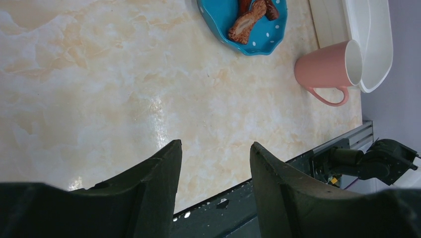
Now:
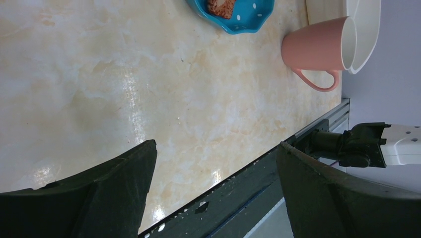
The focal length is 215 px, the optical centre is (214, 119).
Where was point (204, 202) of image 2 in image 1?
[225, 199]
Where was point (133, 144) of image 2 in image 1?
[169, 138]
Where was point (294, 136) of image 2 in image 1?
[311, 151]
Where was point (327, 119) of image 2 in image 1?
[347, 138]
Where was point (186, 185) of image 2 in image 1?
[209, 180]
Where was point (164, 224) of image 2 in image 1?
[189, 212]
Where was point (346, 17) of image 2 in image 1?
[349, 40]
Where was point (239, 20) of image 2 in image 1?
[254, 45]
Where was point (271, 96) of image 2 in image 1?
[287, 111]
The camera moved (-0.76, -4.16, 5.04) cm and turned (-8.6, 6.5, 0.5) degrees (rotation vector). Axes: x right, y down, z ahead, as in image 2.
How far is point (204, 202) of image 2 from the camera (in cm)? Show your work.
Match in image 1: (225, 199)
Lens distortion: small
With the camera's turn undone = (225, 199) rotated by (8.6, -6.5, -0.5) degrees = (201, 164)
Parallax in y = 164 - 202 = -38 px
Pixels from centre = 164 - 119 = 45 px
Depth = (focal length * move down - pixels from centre * move ahead) / parallax = (215 * (-4.16) - 45 * 5.04) / (-38) = (-894.4 - 226.8) / (-38) = -1121.2 / (-38) = 29.5 cm
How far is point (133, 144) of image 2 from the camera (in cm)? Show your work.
Match in image 1: (169, 138)
Lens distortion: small
With the camera's turn undone = (169, 138) rotated by (8.6, -6.5, -0.5) degrees = (143, 106)
Parallax in y = 106 - 144 = -38 px
Pixels from centre = 106 - 119 = -13 px
Depth = (focal length * move down - pixels from centre * move ahead) / parallax = (215 * (-4.16) - (-13) * 5.04) / (-38) = (-894.4 - (-65.52)) / (-38) = -828.88 / (-38) = 21.8 cm
